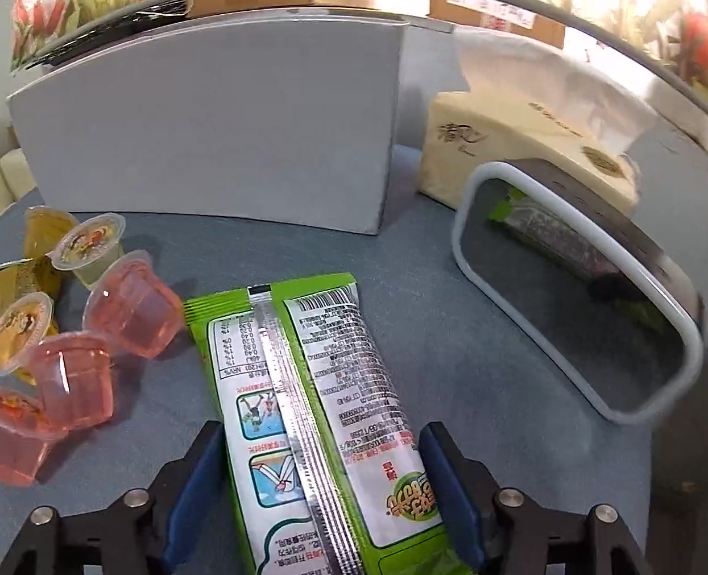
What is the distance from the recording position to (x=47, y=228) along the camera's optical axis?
162 millimetres

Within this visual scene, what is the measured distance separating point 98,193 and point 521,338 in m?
0.289

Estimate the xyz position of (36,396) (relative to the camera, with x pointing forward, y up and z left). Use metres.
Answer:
(0.087, -0.037, 0.121)

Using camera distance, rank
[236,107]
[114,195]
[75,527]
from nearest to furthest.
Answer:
[75,527], [236,107], [114,195]

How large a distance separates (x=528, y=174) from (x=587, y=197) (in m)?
0.033

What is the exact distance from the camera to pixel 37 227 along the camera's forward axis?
0.520 ft

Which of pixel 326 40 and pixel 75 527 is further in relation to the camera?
pixel 326 40

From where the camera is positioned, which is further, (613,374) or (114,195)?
(114,195)

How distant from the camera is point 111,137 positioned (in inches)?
6.59

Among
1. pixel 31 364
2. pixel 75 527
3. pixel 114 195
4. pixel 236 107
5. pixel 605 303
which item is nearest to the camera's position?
pixel 75 527

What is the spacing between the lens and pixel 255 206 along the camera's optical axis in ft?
0.653

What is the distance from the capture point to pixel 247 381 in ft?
0.373

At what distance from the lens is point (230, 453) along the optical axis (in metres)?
0.095

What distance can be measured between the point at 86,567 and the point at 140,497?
2.72 inches

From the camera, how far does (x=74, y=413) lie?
0.314ft

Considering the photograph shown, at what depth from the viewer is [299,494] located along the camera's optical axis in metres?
0.087

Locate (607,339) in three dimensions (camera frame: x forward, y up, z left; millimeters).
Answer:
(121, -18, -110)

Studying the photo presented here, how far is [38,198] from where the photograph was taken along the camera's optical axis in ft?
0.785

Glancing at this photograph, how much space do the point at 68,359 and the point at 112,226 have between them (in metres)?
0.089

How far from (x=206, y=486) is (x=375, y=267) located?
0.444 feet

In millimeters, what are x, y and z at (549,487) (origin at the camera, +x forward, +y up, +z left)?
(109, -77, -82)

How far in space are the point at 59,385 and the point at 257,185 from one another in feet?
0.474

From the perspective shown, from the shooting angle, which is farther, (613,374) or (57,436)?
(613,374)
